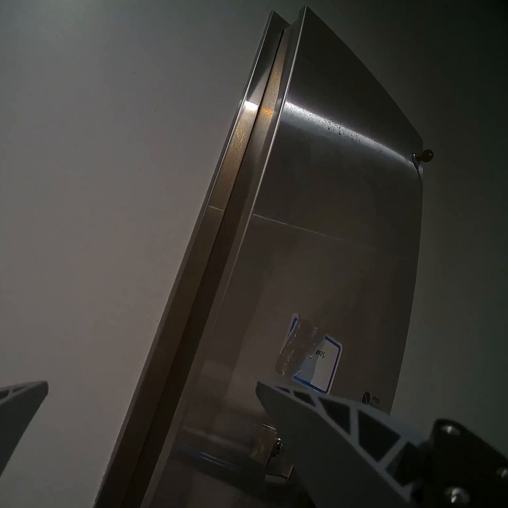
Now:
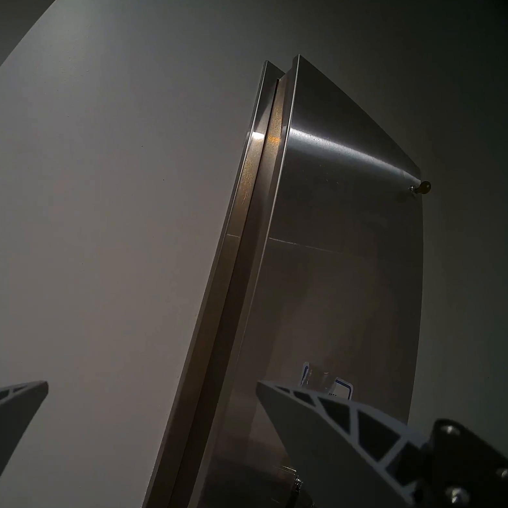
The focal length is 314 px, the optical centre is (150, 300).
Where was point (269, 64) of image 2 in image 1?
[274, 15]
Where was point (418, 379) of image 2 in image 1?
[406, 354]
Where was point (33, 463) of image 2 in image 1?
out of view
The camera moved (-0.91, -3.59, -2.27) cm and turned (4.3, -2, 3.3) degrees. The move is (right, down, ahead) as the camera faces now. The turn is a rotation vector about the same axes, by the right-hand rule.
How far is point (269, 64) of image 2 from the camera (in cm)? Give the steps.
Same point in image 1: (274, 15)
Lens distortion: too large to triangulate
Depth by eye: about 41.8 cm
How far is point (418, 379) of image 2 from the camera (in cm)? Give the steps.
Same point in image 1: (406, 354)
Lens distortion: too large to triangulate
Depth by eye: about 48.1 cm
